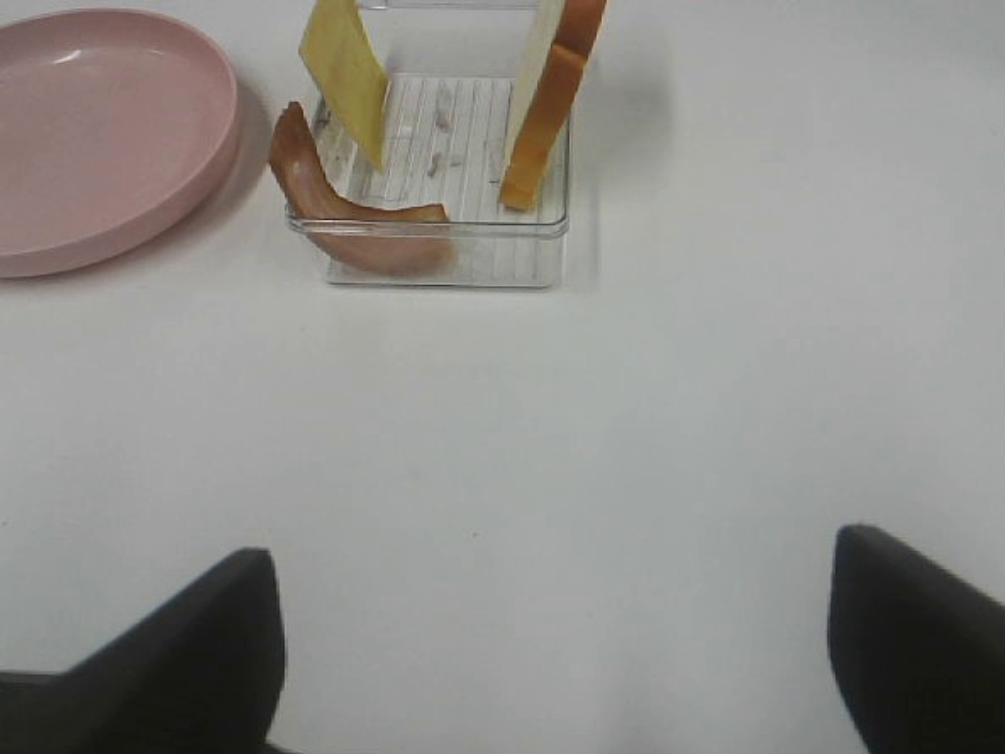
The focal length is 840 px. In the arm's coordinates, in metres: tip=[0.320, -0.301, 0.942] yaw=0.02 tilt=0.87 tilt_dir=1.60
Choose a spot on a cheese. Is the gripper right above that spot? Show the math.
Cheese: pixel (336, 51)
Where the gripper would land: (534, 748)
Error right in the image ≈ -0.103 m
Error up in the image ≈ 0.340 m
Image right, in the arm's axes = (cos(yaw), sin(yaw)) = (cos(0.02), sin(0.02)) = (1.000, 0.020)
Image up, in the arm's axes = (-sin(yaw), cos(yaw)) = (-0.020, 1.000)
Move = error right × image right + error up × image up = -0.103 × (1.000, 0.020) + 0.340 × (-0.020, 1.000) = (-0.110, 0.338) m
New position = tip + move = (0.320, -0.301) + (-0.110, 0.338) = (0.210, 0.037) m
Length of the move = √((-0.110)² + 0.338²) = 0.355 m
Lined up (within 0.02 m)? 0.355 ≥ 0.02, so no
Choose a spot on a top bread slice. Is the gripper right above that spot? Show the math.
Top bread slice: pixel (533, 144)
Where the gripper would land: (534, 748)
Error right in the image ≈ 0.001 m
Error up in the image ≈ 0.276 m
Image right, in the arm's axes = (cos(yaw), sin(yaw)) = (cos(0.02), sin(0.02)) = (1.000, 0.020)
Image up, in the arm's axes = (-sin(yaw), cos(yaw)) = (-0.020, 1.000)
Move = error right × image right + error up × image up = 0.001 × (1.000, 0.020) + 0.276 × (-0.020, 1.000) = (-0.005, 0.276) m
New position = tip + move = (0.320, -0.301) + (-0.005, 0.276) = (0.315, -0.025) m
Length of the move = √((-0.005)² + 0.276²) = 0.276 m
Lined up (within 0.02 m)? 0.276 ≥ 0.02, so no
